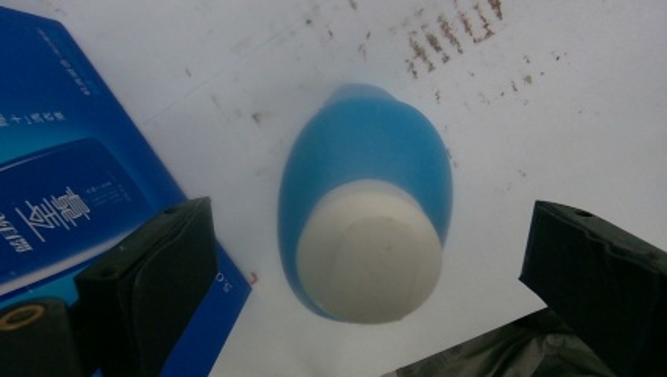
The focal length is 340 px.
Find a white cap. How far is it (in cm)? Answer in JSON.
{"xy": [368, 252], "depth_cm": 6.9}
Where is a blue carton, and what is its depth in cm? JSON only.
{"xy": [87, 181], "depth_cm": 19.2}
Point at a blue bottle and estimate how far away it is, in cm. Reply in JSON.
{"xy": [364, 203], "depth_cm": 7.1}
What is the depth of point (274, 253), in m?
0.286
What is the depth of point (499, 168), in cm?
25.8
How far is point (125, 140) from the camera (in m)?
0.238
